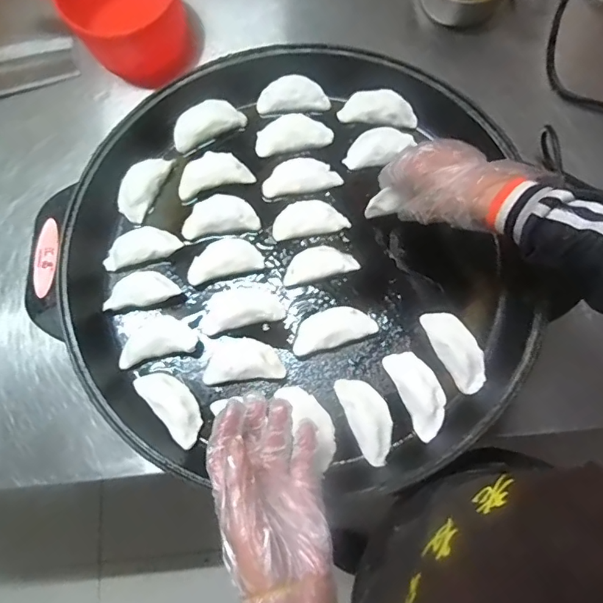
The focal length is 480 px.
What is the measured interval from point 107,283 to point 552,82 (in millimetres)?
685

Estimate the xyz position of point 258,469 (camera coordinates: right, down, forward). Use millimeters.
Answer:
(-35, 138, 394)

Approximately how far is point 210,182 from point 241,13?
362 mm

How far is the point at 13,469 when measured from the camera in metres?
0.582

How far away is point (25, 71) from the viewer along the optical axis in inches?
28.14

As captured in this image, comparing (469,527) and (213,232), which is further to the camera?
(213,232)

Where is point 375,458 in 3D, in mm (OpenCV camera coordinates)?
(79, 167, 510)

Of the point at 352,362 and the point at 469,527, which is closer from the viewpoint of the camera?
the point at 469,527

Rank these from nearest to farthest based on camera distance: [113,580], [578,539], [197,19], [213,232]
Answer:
[578,539], [213,232], [197,19], [113,580]

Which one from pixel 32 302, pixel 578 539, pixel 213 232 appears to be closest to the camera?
pixel 578 539

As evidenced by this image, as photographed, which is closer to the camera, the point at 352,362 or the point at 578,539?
the point at 578,539

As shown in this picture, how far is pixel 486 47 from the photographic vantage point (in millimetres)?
701

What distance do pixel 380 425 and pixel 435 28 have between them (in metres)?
0.614

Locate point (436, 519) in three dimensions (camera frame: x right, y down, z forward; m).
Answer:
(0.100, 0.161, 0.354)

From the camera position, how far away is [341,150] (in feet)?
2.103

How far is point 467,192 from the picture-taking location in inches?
17.99

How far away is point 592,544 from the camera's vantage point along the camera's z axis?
0.775 feet

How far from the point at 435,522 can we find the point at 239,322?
0.302 metres

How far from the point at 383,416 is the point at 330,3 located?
66.0cm

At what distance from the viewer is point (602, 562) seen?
22.8 cm

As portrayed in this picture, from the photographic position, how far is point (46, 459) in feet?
1.919

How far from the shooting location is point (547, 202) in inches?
16.01

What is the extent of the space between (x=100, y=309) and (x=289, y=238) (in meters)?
0.243
